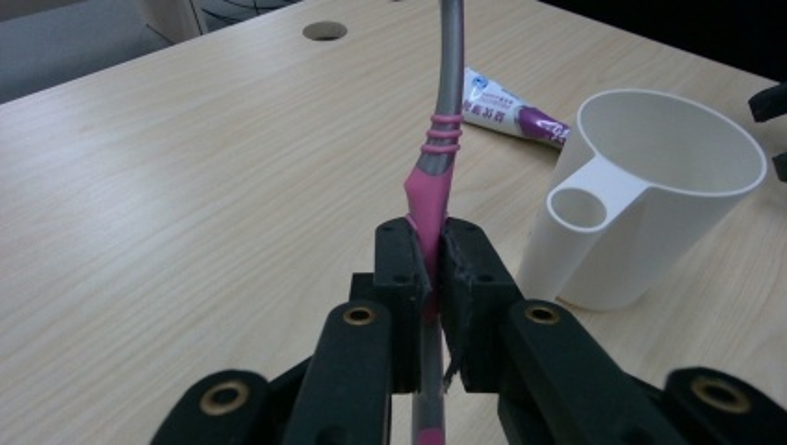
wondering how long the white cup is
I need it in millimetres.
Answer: 113 millimetres
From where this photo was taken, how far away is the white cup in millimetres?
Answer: 156 millimetres
